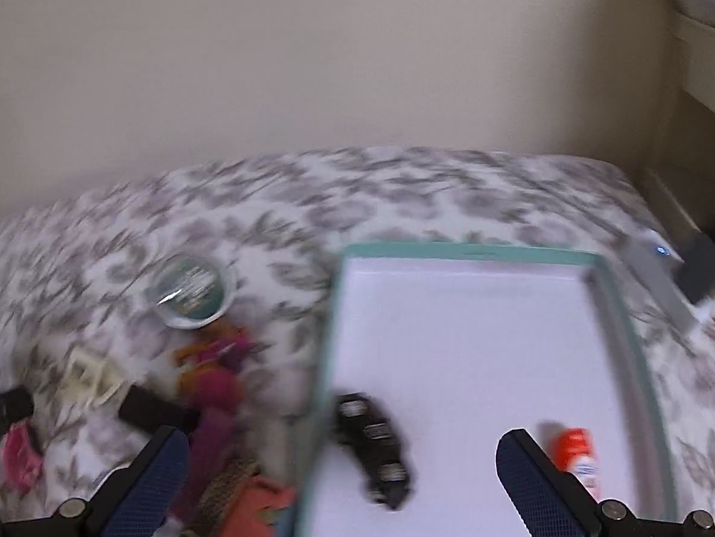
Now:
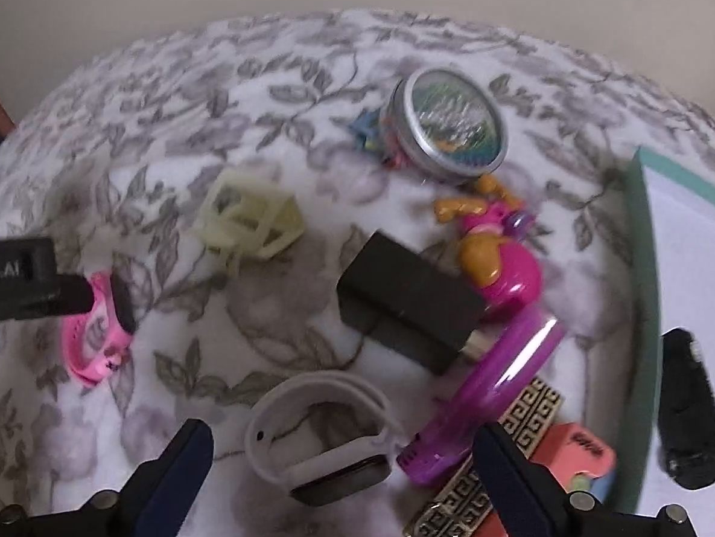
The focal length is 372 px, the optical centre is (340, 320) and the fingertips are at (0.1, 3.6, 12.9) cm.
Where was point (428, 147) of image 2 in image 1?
[172, 314]
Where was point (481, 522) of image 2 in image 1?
out of view
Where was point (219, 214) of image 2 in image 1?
[78, 378]
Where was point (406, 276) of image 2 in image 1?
[148, 407]
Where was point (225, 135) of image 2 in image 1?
[82, 314]
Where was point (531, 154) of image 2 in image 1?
[268, 283]
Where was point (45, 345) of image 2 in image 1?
out of view
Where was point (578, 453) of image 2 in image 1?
[261, 495]
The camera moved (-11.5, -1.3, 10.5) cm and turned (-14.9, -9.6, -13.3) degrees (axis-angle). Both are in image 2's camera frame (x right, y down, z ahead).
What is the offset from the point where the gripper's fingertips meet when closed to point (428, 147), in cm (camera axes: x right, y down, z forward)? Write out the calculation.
Match in image 1: (172, 314)
Lens distortion: too large to triangulate
Depth ~ 16.0 cm
Right of the camera ~ 4.2 cm
Down from the camera ~ -8.2 cm
Offset = (right, down, depth) - fingertips = (4.2, -8.2, 16.0) - (0.1, 3.6, 12.9) = (4.1, -11.8, 3.1) cm
If I closed now, would that point be between the fingertips? no
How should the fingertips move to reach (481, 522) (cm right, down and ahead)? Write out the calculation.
Match in image 1: out of view, so can't triangulate
Depth ~ 11.3 cm
Right of the camera ~ 5.1 cm
Down from the camera ~ 7.3 cm
Offset = (right, down, depth) - fingertips = (5.1, 7.3, 11.3) - (0.1, 3.6, 12.9) = (5.0, 3.7, -1.6) cm
If I closed now, would that point be between the fingertips? no
